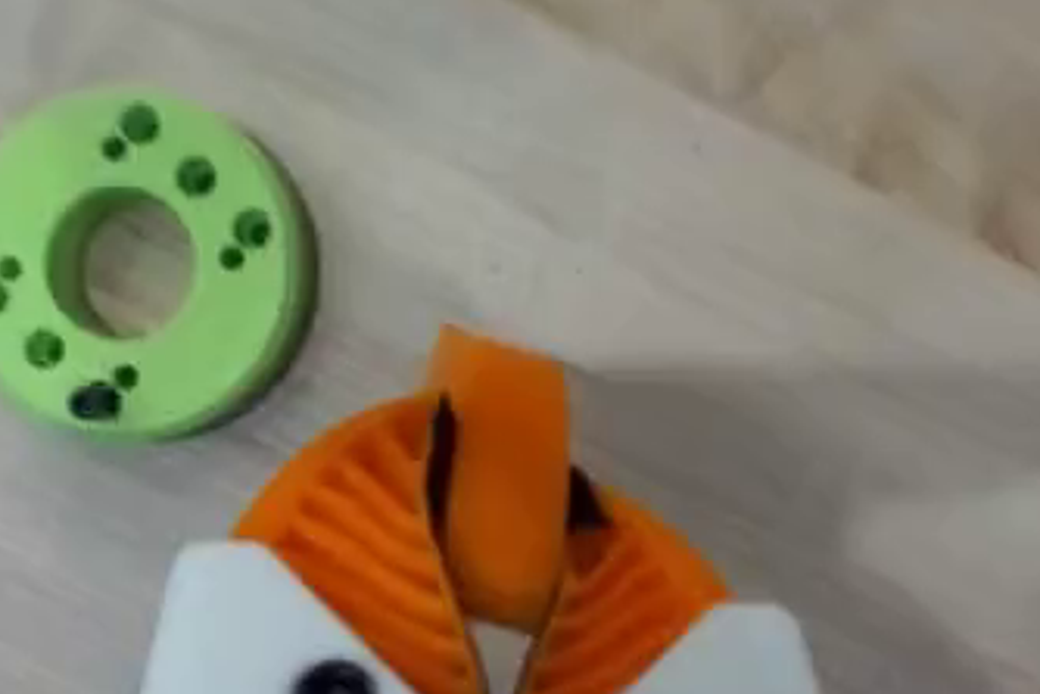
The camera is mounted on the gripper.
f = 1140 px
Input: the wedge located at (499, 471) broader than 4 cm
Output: no
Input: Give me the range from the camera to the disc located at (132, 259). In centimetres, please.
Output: roughly 30.1 cm
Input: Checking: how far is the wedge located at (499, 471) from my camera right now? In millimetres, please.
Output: roughly 181 mm
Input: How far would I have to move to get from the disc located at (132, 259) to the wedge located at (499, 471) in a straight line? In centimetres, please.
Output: roughly 16.1 cm
